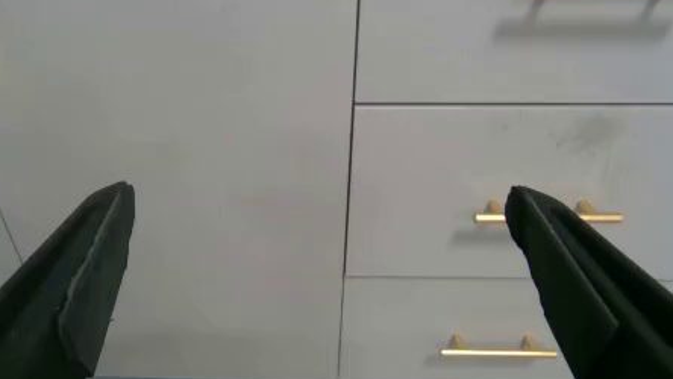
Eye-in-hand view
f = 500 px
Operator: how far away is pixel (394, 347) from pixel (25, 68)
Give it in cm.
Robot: Approx. 61.5 centimetres.
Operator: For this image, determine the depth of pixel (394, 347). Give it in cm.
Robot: Approx. 76.6 centimetres.
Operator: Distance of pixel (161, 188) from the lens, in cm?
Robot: Approx. 55.6 centimetres.
